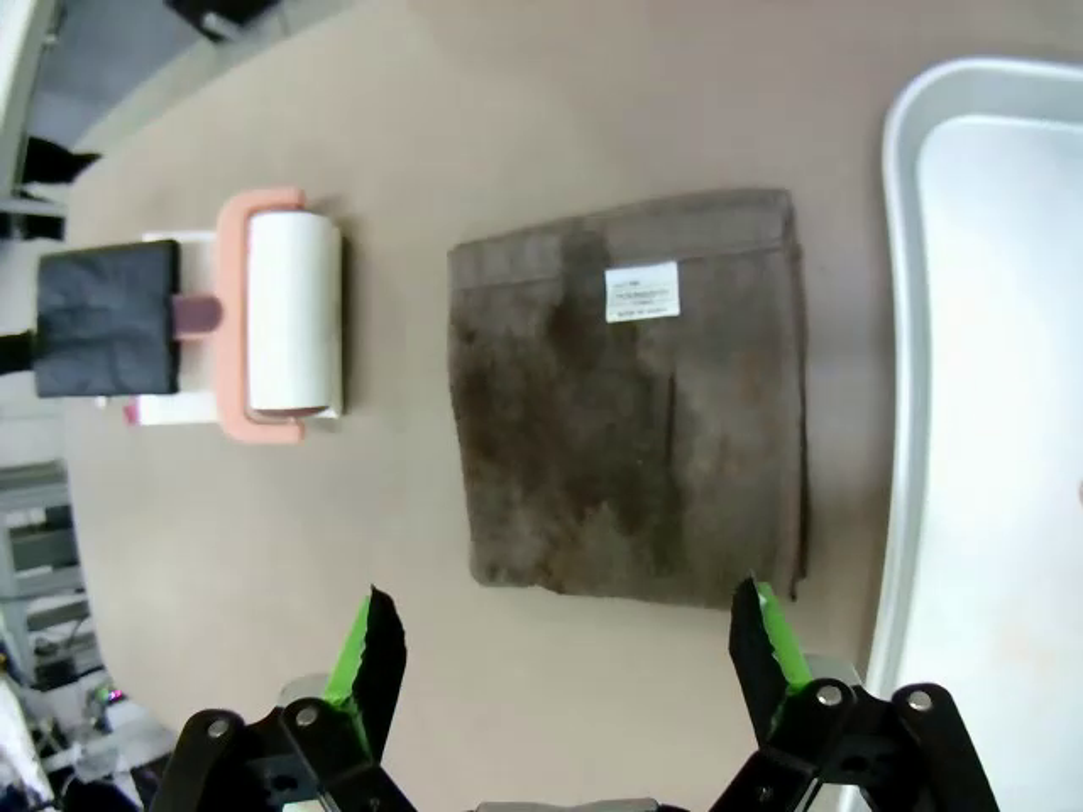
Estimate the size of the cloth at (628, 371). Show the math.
Real size ~ 16.8 cm
Edge pixels: (618, 207), (643, 599)
Size in pixels = sqrt((643 - 618)**2 + (599 - 207)**2) = 393 px
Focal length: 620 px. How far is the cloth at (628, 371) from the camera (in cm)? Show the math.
Depth = focal length * real size / size in pixels = 620 * 16.8 / 393 = 26.5 cm
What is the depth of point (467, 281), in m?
0.28
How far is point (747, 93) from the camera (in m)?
0.23
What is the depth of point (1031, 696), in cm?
18.7
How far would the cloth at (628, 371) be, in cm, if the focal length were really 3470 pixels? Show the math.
Depth = focal length * real size / size in pixels = 3470 * 16.8 / 393 = 148.3 cm
